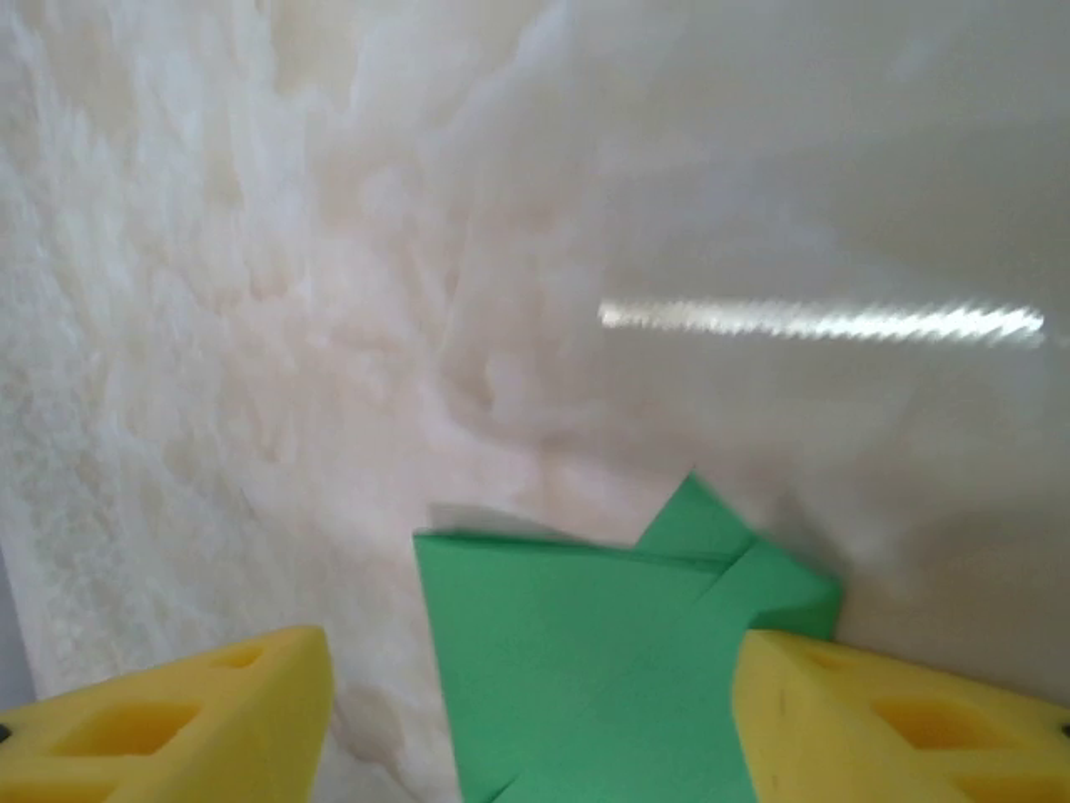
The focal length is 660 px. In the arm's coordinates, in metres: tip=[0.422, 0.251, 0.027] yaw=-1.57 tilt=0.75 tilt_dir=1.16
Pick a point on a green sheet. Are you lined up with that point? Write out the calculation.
Green sheet: at (589, 656)
Spot straight below the gripper: (610, 612)
Gap right in the picture ≈ -0.005 m
Gap up in the picture ≈ -0.010 m
Picture right, in the arm's axes = (cos(yaw), sin(yaw)) = (cos(-1.57), sin(-1.57)) = (0.001, -1.000)
Picture up, in the arm's axes = (-sin(yaw), cos(yaw)) = (1.000, 0.001)
Move = gap right * picture right + gap up * picture up = -0.005 * (0.001, -1.000) + (-0.010) * (1.000, 0.001) = (-0.010, 0.005) m
Goal = tip + move = (0.422, 0.251) + (-0.010, 0.005) = (0.412, 0.256) m
Length of the move = sqrt((-0.010)^2 + 0.005^2) = 0.011 m
Lined up (within 0.02 m)? 0.011 < 0.02, so yes
